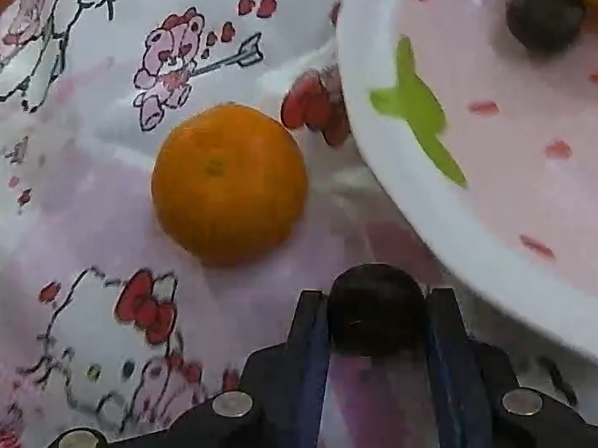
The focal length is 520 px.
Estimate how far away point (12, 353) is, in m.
0.137
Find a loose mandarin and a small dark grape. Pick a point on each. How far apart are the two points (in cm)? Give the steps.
Loose mandarin: pixel (227, 184), depth ≈ 12.8 cm
Small dark grape: pixel (377, 308), depth ≈ 11.5 cm
Difference across the image ≈ 4.7 cm
Depth difference = 12.8 - 11.5 = 1.3 cm
Straight-line distance = sqrt(difference across the image^2 + depth difference^2) = sqrt(4.7^2 + 1.3^2) = 4.9 cm
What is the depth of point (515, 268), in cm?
11.0
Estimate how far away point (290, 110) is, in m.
0.166
